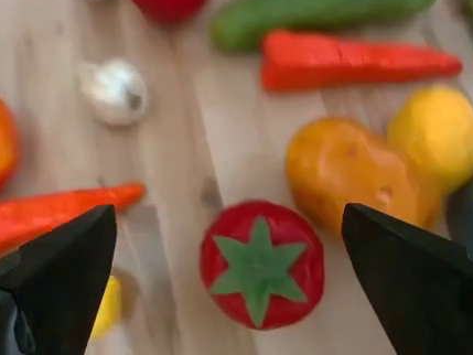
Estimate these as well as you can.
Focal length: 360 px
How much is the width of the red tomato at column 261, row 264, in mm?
Approximately 62 millimetres

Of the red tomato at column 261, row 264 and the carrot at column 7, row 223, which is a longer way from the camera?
The carrot

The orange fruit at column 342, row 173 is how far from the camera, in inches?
Approximately 8 inches

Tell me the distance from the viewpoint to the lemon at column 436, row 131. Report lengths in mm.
Approximately 205 millimetres

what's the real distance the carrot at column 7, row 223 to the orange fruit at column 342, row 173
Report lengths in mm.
Approximately 201 millimetres

